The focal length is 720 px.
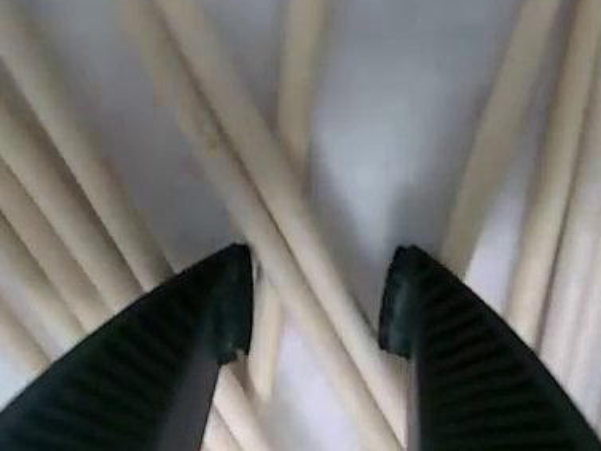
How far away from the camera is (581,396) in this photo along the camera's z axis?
138 millimetres

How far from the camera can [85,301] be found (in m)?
0.13

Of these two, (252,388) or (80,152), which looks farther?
(252,388)

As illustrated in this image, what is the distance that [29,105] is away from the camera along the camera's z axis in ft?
0.37

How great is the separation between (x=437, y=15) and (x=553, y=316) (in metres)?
0.06

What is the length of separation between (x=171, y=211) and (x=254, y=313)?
2.4 cm

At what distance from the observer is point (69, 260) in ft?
0.40

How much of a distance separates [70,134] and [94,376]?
0.127 ft

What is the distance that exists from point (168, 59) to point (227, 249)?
3.4 cm

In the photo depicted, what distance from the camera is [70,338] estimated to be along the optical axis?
0.13m

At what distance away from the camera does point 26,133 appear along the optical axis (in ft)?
0.37

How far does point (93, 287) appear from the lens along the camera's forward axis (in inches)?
4.94

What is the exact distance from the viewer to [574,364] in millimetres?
135

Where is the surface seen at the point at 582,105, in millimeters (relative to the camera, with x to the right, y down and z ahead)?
(45, -19, 114)

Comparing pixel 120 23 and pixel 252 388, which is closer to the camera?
pixel 120 23

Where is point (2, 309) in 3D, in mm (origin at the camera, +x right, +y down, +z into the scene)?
(-53, 15, 128)

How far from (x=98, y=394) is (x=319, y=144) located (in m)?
0.05

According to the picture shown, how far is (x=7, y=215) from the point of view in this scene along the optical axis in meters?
0.12

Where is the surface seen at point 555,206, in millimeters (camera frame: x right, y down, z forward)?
(43, -3, 121)

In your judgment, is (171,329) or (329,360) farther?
(329,360)

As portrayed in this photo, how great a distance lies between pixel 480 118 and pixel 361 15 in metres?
0.03
